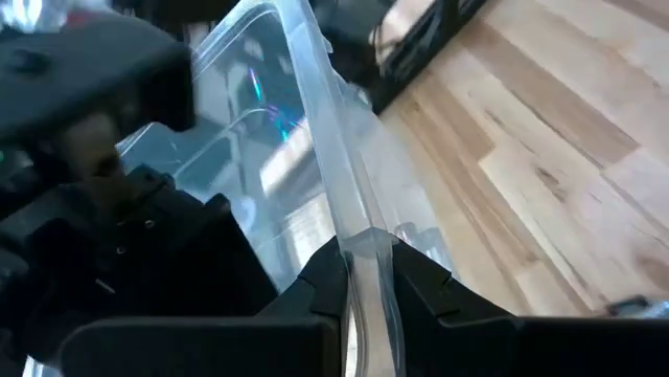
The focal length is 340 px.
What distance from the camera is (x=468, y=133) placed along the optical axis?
1.487ft

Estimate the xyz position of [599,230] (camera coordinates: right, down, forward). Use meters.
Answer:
(0.257, 0.038, 0.328)

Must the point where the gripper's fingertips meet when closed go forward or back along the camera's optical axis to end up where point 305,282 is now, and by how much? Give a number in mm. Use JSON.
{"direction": "back", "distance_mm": 38}

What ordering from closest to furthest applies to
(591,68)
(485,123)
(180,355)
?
(180,355) → (591,68) → (485,123)

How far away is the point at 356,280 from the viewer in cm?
8.9

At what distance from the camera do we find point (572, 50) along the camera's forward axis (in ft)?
1.262

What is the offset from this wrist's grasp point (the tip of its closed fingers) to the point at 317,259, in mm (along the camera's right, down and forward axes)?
(-15, -2, -26)

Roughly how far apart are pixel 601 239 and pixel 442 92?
0.915 feet

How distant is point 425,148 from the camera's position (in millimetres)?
498

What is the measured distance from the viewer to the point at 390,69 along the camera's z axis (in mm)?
557

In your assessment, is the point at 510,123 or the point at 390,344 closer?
the point at 390,344

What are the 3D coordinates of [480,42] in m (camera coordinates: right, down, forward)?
(0.203, -0.210, 0.474)

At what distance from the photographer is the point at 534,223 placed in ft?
1.214

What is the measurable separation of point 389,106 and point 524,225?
293mm

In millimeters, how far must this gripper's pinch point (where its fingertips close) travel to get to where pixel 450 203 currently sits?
367

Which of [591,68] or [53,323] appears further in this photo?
[591,68]

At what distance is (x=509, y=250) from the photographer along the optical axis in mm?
382

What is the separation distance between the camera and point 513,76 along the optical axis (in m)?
0.428

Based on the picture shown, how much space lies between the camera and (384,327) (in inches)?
3.39

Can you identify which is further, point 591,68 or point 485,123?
point 485,123

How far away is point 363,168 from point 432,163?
403 millimetres

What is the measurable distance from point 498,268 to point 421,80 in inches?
12.08

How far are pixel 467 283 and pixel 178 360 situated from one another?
0.420 m

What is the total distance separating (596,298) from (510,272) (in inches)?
3.10

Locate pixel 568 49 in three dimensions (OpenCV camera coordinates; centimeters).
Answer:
(26.9, -16.5, 38.9)

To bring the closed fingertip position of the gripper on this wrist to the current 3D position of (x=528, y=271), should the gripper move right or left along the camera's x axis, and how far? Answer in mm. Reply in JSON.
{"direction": "right", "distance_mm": 197}

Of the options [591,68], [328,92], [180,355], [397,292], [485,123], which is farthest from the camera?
[485,123]
